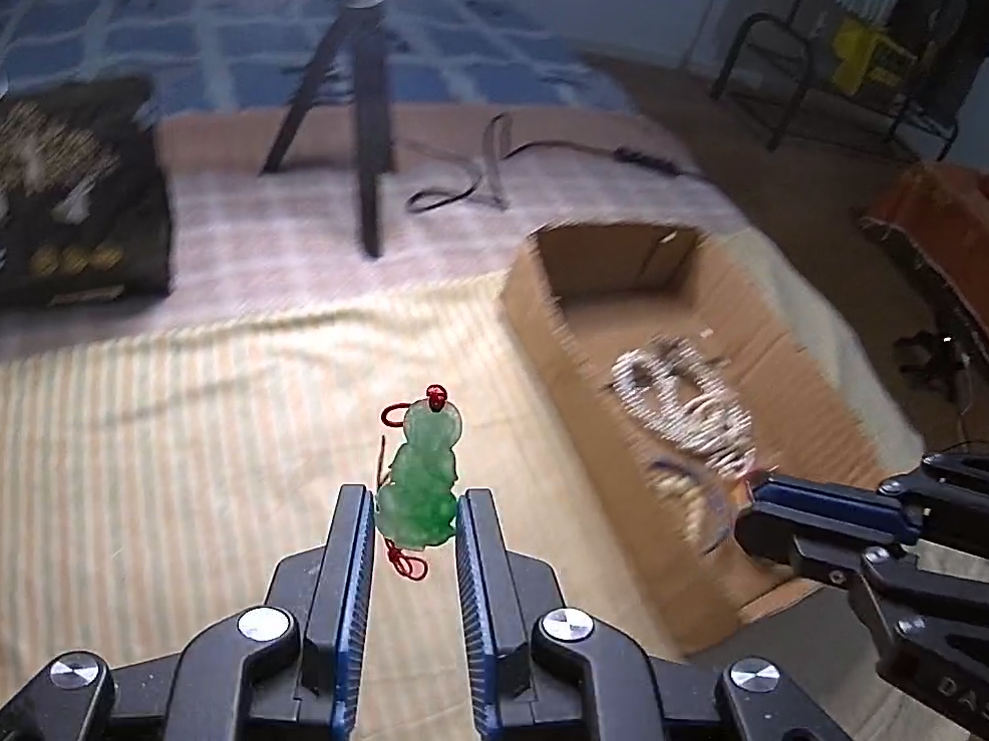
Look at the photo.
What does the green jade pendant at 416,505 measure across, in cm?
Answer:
1.3 cm
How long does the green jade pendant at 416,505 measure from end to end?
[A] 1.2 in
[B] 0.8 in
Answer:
A
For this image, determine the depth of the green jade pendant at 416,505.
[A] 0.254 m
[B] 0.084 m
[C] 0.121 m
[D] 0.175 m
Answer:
C
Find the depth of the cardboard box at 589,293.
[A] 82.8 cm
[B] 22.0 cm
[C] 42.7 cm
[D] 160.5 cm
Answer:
C
